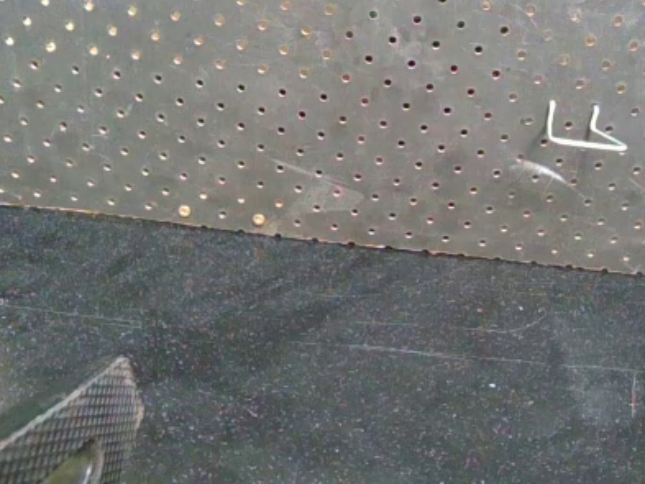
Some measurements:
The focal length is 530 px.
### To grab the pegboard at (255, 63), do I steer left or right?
left

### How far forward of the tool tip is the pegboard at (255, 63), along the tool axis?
approx. 9.9 in

